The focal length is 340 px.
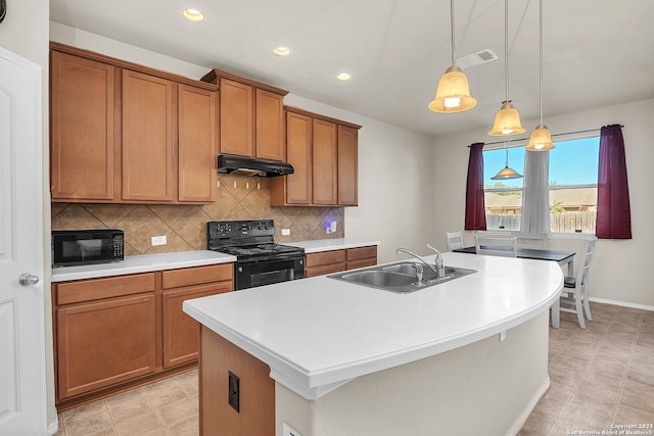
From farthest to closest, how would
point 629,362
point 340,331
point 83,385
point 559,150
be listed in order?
point 559,150 > point 629,362 > point 83,385 > point 340,331

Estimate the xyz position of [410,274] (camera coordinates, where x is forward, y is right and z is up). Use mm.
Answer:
(2246, 550, -371)

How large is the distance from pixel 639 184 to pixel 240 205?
499 cm

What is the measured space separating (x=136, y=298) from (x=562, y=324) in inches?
169

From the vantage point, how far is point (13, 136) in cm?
176

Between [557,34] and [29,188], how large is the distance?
3783 millimetres

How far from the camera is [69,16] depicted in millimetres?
2457

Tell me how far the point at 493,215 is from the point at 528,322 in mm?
4065

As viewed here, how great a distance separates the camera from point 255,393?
116 cm

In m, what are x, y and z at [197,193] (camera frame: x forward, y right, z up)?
(2.97, -1.13, 0.21)

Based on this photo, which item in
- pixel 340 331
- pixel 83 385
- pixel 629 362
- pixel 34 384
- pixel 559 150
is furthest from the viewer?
pixel 559 150

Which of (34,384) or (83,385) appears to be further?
(83,385)

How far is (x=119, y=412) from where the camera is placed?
2193mm

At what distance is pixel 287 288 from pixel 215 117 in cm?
203

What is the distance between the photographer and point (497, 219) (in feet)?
18.6

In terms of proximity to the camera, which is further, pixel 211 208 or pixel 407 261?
pixel 211 208

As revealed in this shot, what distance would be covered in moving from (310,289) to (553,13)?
261cm

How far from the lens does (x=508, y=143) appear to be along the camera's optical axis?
17.9 ft

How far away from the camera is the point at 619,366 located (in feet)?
9.21

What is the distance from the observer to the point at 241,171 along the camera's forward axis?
337cm

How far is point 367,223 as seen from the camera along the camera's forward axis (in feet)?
16.9

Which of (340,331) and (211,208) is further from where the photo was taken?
(211,208)

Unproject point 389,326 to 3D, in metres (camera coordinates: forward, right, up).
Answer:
(1.13, 0.21, -0.36)
